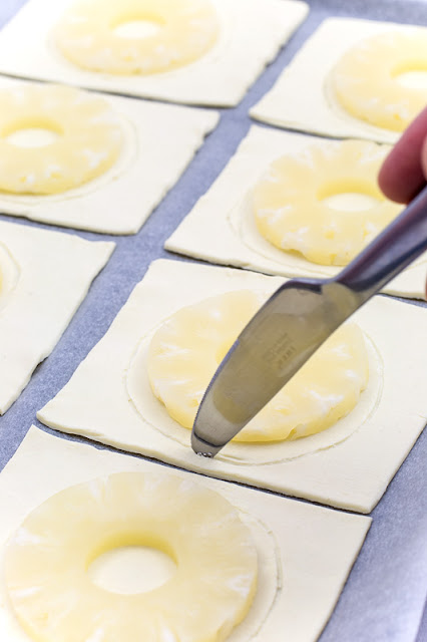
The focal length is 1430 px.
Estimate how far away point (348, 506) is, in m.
0.523
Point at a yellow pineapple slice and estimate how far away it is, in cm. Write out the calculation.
Pixel: (211, 342)
Edge pixels: (149, 346), (360, 392)
Apparent span = √((360 − 149)² + (392 − 346)²) = 216 px
Actual span ≈ 8.4 cm
Distance from the camera = focal length × actual span / apparent span = 1430 × 8.4 / 216 = 55.6 cm
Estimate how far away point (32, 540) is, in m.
0.500
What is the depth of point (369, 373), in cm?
56.8
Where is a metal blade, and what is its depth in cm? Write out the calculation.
Pixel: (268, 356)
Edge pixels: (191, 444), (334, 282)
Apparent span = √((334 − 191)² + (444 − 282)²) = 216 px
Actual span ≈ 7.4 cm
Distance from the camera = focal length × actual span / apparent span = 1430 × 7.4 / 216 = 49.0 cm
